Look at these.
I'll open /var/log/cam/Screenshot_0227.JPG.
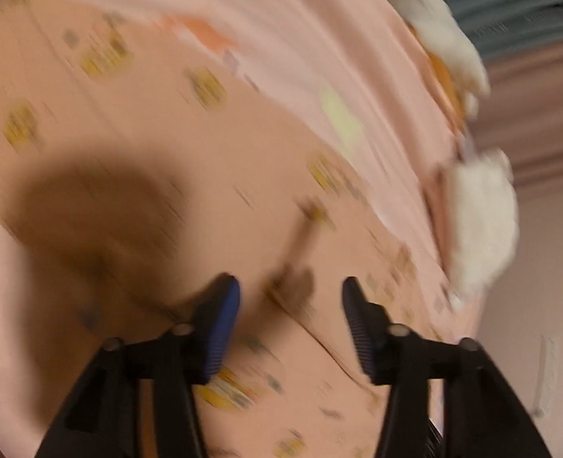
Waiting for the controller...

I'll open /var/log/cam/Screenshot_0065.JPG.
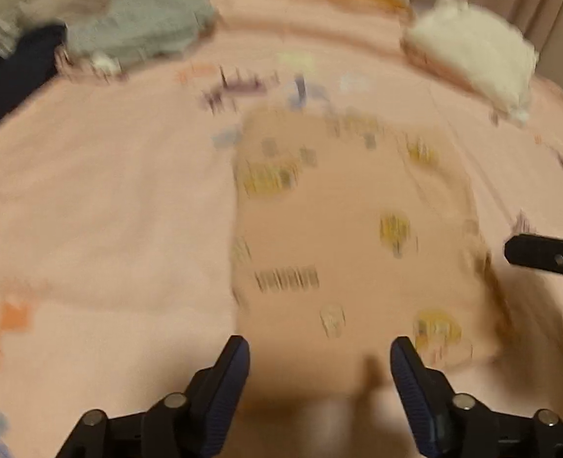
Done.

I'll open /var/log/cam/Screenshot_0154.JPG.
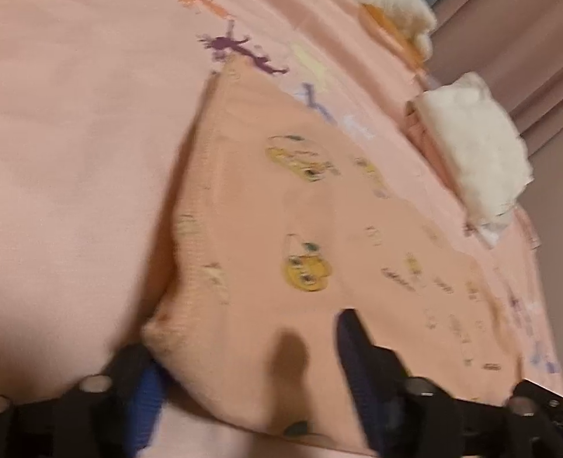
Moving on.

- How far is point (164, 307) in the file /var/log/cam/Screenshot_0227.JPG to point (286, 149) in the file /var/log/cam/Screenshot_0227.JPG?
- As the crow flies, point (164, 307) in the file /var/log/cam/Screenshot_0227.JPG to point (286, 149) in the file /var/log/cam/Screenshot_0227.JPG is 133 millimetres.
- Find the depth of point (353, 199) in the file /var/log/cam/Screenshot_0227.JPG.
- The camera is separated from point (353, 199) in the file /var/log/cam/Screenshot_0227.JPG by 221 millimetres.
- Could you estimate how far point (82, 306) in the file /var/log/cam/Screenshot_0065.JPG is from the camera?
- Looking through the camera, point (82, 306) in the file /var/log/cam/Screenshot_0065.JPG is about 149 millimetres away.
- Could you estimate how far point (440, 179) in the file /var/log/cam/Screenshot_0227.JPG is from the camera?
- From the look of it, point (440, 179) in the file /var/log/cam/Screenshot_0227.JPG is 331 millimetres from the camera.
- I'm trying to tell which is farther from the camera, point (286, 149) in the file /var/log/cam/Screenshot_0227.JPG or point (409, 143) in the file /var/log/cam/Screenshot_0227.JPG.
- Ranking point (286, 149) in the file /var/log/cam/Screenshot_0227.JPG and point (409, 143) in the file /var/log/cam/Screenshot_0227.JPG by depth, the farther comes out as point (409, 143) in the file /var/log/cam/Screenshot_0227.JPG.
